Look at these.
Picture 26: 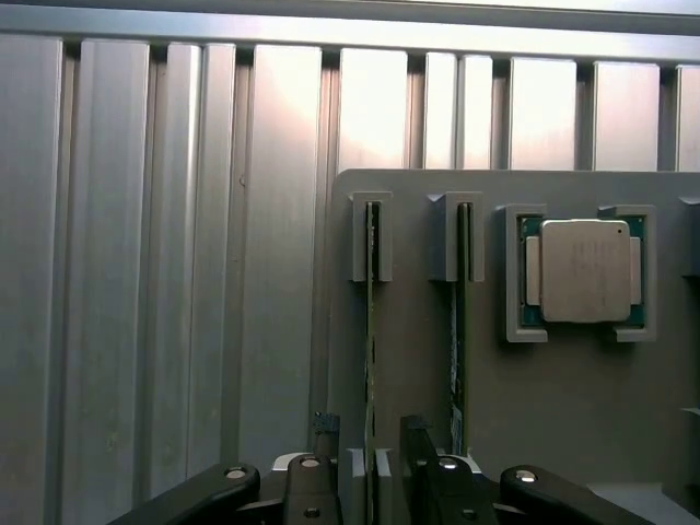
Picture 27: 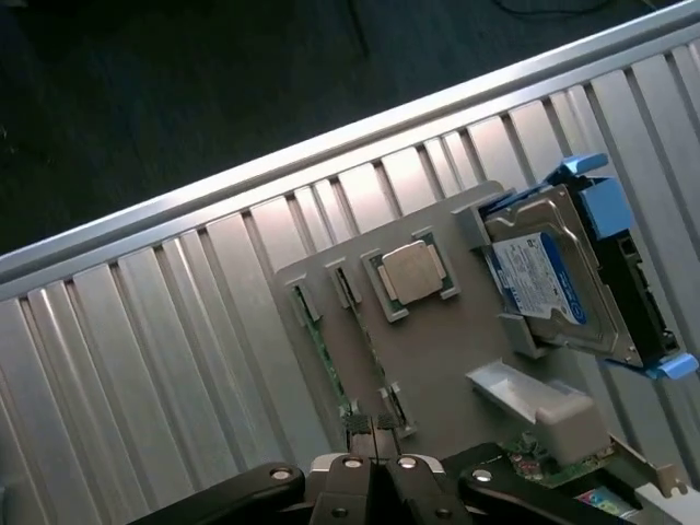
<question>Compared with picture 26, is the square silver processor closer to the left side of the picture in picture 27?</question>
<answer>yes</answer>
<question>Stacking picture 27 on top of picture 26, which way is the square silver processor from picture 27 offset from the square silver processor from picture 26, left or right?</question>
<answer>left</answer>
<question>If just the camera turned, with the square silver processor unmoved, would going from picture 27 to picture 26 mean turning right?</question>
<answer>no</answer>
